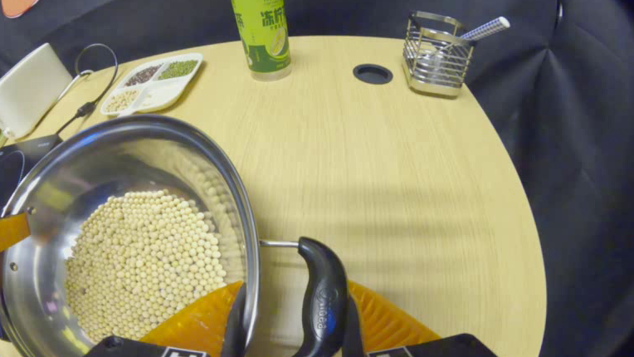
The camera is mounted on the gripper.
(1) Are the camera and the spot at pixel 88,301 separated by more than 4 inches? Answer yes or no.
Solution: yes
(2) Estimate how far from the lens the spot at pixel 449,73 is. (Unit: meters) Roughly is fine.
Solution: 0.29 meters
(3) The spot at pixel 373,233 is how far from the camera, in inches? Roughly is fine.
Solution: 8 inches
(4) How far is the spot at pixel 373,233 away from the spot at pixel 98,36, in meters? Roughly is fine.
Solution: 0.74 meters
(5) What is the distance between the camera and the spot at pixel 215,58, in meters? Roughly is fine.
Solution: 0.40 meters
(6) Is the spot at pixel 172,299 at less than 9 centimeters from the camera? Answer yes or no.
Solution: no
